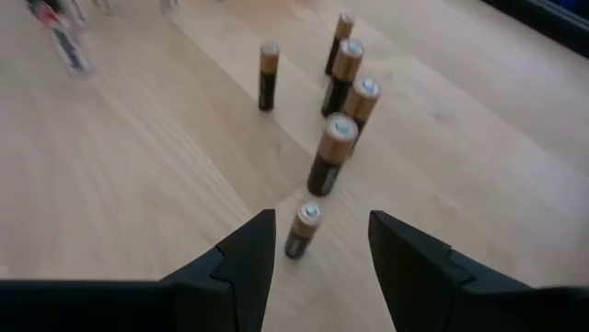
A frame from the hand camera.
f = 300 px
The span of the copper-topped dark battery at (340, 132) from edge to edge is 13 millimetres.
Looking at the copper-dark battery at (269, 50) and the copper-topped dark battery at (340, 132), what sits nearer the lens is the copper-topped dark battery.
